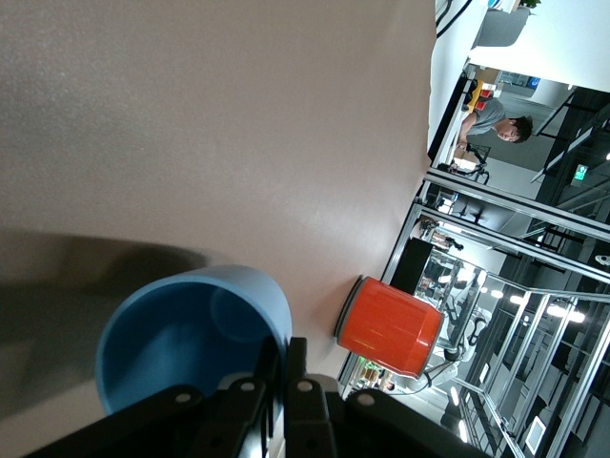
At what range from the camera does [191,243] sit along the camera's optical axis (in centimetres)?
21.7

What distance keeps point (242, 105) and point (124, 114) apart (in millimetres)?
80

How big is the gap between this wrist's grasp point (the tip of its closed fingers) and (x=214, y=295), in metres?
0.08

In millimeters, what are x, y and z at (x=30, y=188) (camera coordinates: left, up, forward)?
(93, 15, 122)

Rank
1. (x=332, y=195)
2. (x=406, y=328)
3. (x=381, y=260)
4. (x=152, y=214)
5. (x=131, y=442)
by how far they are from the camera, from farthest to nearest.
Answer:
(x=381, y=260) → (x=406, y=328) → (x=332, y=195) → (x=152, y=214) → (x=131, y=442)

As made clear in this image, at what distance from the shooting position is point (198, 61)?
6.64 inches

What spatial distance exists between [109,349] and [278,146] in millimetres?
176

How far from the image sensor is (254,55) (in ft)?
0.67

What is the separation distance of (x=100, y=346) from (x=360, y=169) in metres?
0.42

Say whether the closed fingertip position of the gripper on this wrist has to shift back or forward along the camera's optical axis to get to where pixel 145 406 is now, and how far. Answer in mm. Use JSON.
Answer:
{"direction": "back", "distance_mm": 56}

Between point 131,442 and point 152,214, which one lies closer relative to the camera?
point 131,442

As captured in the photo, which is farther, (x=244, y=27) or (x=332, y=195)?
(x=332, y=195)

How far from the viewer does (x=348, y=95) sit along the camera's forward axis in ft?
1.18

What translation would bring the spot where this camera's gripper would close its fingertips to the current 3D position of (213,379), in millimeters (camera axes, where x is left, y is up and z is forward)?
(43, -19, 41)

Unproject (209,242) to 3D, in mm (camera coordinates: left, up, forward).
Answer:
(62, -6, 234)

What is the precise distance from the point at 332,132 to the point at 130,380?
274 mm

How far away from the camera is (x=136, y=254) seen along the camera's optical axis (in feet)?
0.59

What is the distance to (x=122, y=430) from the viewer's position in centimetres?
9.8

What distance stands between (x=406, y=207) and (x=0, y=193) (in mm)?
1129

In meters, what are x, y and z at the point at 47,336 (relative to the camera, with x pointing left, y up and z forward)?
(0.106, -0.042, 0.149)

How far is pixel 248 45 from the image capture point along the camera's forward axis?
19.6cm

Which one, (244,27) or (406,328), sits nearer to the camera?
(244,27)

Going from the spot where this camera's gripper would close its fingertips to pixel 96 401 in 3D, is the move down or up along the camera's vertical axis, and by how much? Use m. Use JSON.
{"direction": "down", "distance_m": 0.026}

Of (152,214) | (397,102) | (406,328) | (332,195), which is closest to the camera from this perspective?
(152,214)

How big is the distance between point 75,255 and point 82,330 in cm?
4.0

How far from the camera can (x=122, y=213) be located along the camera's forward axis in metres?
0.16

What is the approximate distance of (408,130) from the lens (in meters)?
0.72
